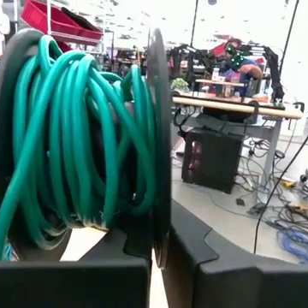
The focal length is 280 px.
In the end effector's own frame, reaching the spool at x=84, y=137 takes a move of 0.023m left, 0.033m up and 0.022m back.
